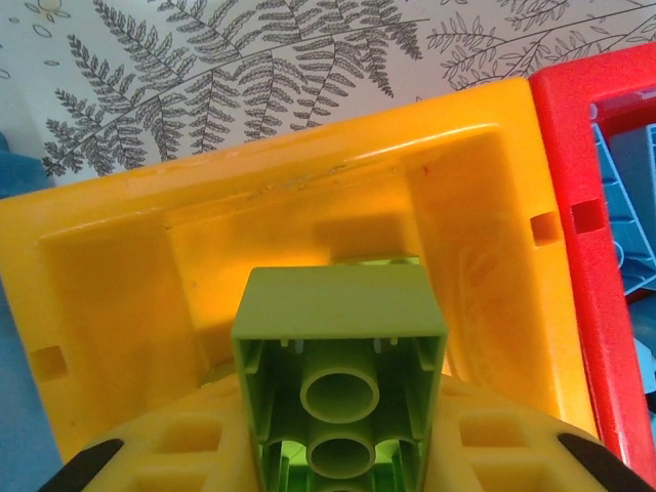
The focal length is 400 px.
> Need depth of the spot at pixel (217,300) from the camera. (Unit: cm)
15.9
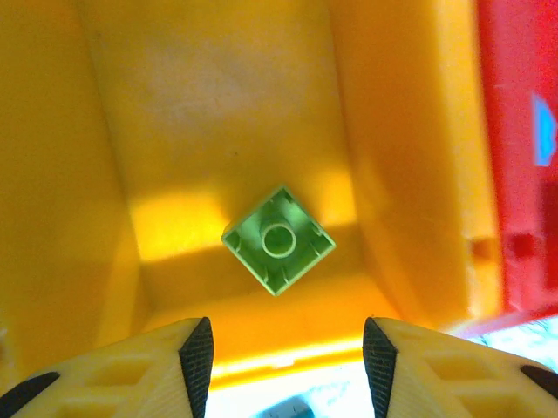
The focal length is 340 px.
> Need depth of the spot at pixel (379,86) from the camera. (Unit: cm)
10.8
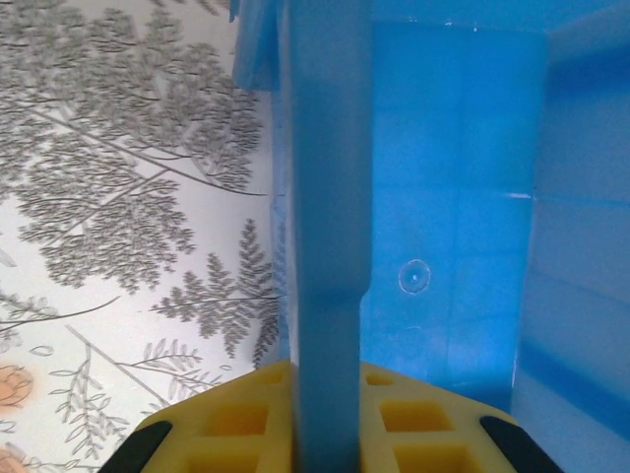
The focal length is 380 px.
> Need depth of the spot at pixel (230,94) from the camera. (Unit: cm)
14.9
